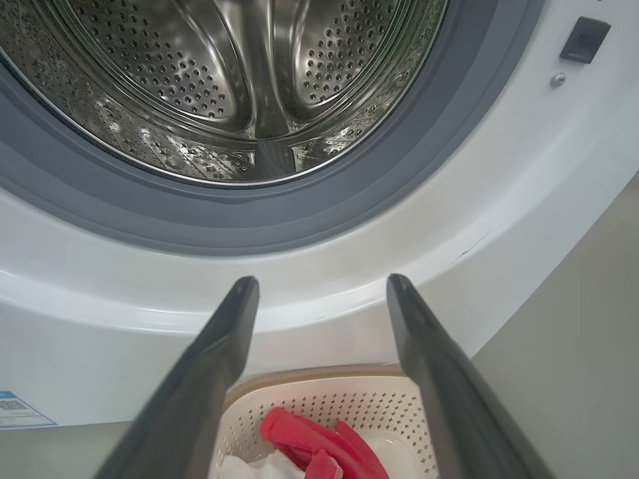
Prompt: Tell me the distance from the viewpoint to the spot at pixel (x=361, y=215).
1. 39.7cm 2. 25.8cm
Response: 2.

Prompt: Tell me the distance from the viewpoint to the spot at pixel (x=465, y=141).
1. 13.2cm 2. 21.6cm 3. 8.0cm 4. 35.6cm
Response: 2.

Prompt: Tell me the distance from the viewpoint to the spot at pixel (x=478, y=111).
1. 6.0cm 2. 20.3cm 3. 11.0cm
Response: 2.

Prompt: Tell me the distance from the viewpoint to the spot at pixel (x=522, y=159).
1. 31.8cm 2. 22.5cm 3. 44.8cm 4. 63.3cm
Response: 2.

Prompt: Tell me the distance from the viewpoint to the spot at pixel (x=311, y=235).
1. 27.1cm 2. 73.8cm 3. 44.7cm
Response: 1.

